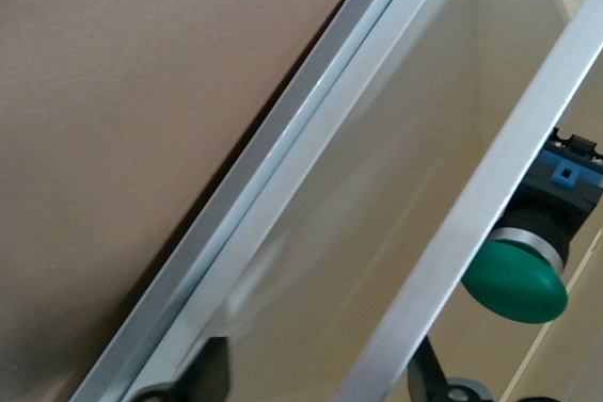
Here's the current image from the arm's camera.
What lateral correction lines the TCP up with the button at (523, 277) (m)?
I'd say 0.076 m right.
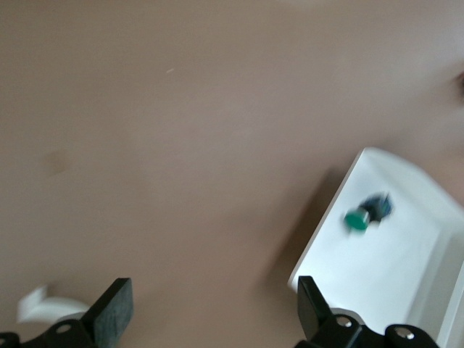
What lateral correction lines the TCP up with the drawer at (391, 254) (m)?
I'd say 0.289 m right.
